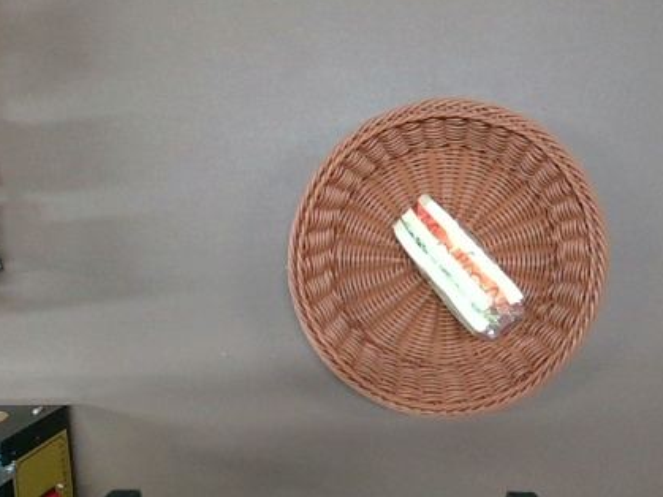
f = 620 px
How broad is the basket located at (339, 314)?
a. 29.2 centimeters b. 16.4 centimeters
a.
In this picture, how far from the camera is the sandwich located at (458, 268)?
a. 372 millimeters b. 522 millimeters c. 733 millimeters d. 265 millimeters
b.
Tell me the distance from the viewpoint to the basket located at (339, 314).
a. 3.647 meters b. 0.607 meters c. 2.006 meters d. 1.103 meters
b.
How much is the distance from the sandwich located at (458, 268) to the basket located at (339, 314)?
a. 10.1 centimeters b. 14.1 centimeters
b.
